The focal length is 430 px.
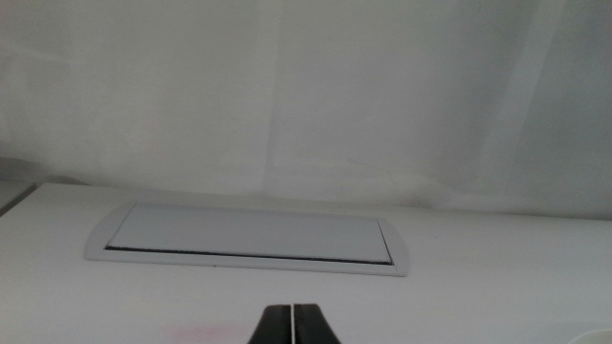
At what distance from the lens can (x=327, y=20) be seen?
1.555ft

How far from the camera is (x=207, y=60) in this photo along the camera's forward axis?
19.31 inches

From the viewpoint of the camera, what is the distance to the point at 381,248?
0.48m

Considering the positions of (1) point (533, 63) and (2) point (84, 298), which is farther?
(1) point (533, 63)

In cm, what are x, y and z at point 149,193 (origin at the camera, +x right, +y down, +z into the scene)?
(-20.5, 2.5, 55.3)

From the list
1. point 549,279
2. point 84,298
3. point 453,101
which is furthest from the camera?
point 453,101

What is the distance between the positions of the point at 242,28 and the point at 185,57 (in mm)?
74

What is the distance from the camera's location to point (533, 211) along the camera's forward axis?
614 millimetres

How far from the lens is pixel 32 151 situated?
54.4cm

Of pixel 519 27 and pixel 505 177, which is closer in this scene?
pixel 519 27

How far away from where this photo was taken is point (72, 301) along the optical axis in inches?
14.38

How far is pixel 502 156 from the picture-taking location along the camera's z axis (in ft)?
1.86

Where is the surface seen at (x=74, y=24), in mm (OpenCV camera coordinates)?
(-257, -163, 471)

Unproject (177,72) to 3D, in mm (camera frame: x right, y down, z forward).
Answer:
(-153, -117, 497)

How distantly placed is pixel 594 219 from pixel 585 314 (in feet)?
0.85

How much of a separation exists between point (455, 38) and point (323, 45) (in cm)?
15.0

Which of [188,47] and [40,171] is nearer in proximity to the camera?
[188,47]

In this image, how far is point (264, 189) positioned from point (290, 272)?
0.571 ft

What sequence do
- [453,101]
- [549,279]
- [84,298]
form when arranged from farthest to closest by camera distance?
[453,101]
[549,279]
[84,298]

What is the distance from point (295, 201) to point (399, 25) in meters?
0.25

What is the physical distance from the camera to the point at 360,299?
401 millimetres

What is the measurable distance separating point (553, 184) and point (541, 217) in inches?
1.86

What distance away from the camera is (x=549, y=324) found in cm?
39.7
